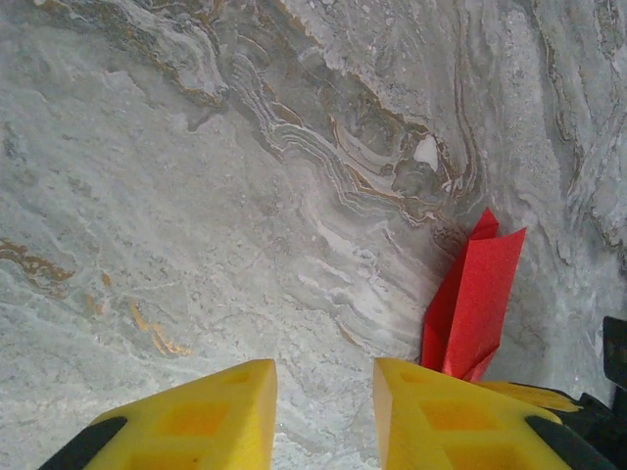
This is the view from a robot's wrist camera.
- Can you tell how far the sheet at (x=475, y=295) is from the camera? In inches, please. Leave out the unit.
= 9.9
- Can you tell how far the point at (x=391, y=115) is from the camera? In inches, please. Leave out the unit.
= 7.9
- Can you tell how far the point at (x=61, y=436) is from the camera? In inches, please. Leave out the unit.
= 5.3
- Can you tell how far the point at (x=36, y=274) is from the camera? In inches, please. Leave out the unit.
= 4.9
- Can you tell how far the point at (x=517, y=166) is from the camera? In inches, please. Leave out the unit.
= 11.0
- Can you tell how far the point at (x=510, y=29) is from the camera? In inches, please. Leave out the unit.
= 9.9
